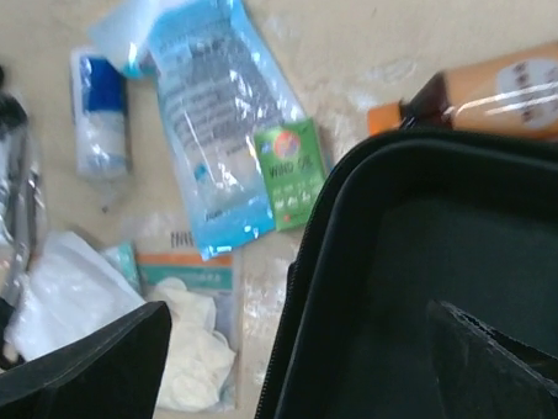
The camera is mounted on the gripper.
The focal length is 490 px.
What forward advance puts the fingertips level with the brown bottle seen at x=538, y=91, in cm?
9.8 centimeters

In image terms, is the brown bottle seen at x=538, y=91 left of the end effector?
No

